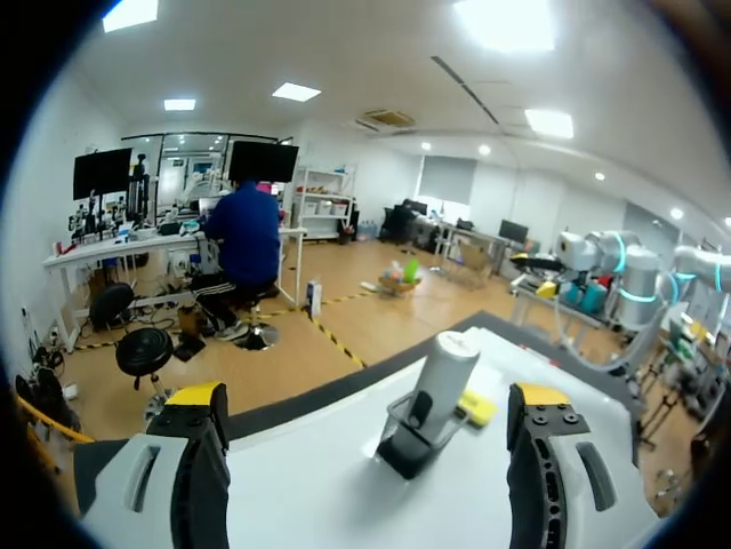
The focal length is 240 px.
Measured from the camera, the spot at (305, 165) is 4260 millimeters away.
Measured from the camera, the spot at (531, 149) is 2918 millimeters away.
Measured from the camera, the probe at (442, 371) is 201 millimeters away.
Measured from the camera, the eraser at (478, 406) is 341 millimeters away.
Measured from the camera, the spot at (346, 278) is 3151 millimeters away.
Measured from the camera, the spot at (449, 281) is 3764 millimeters away.
